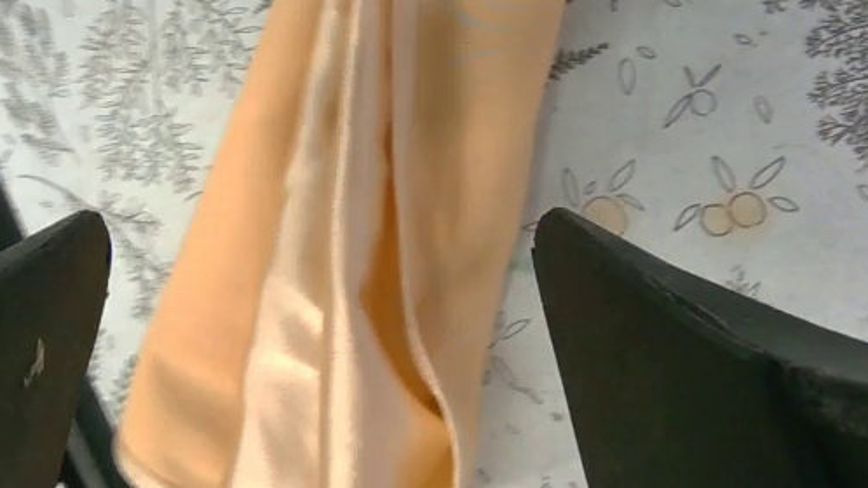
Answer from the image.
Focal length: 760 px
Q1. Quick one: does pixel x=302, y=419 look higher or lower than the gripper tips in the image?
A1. Lower

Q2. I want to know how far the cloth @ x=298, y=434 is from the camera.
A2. About 8.6 inches

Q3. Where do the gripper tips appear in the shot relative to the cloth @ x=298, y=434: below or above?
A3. Above

